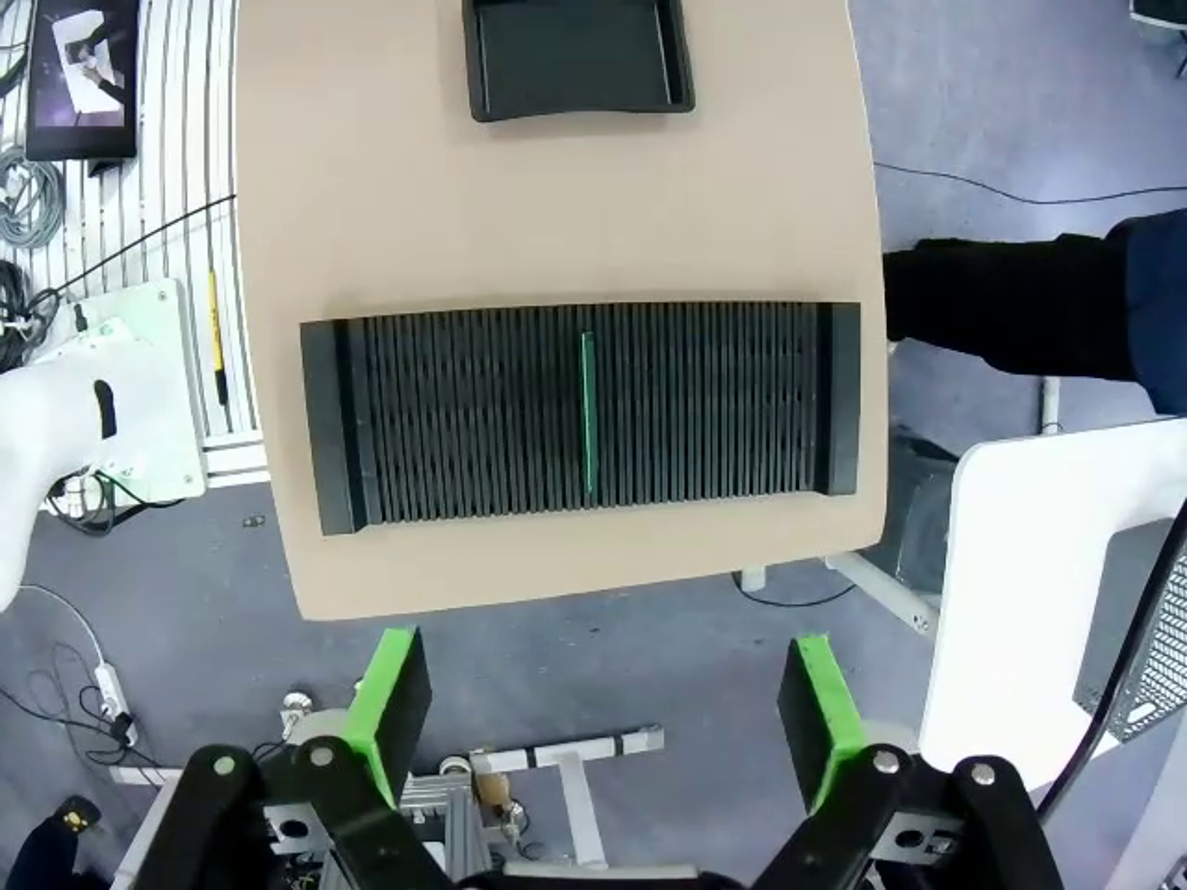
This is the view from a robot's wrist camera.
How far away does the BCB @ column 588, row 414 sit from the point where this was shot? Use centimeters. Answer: roughly 56.3 centimeters
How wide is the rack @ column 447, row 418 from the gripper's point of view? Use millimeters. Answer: roughly 176 millimeters
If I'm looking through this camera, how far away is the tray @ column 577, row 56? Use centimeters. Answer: roughly 51.3 centimeters
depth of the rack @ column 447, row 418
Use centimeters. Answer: roughly 54.7 centimeters
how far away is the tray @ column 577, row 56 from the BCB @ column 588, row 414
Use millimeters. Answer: roughly 324 millimeters
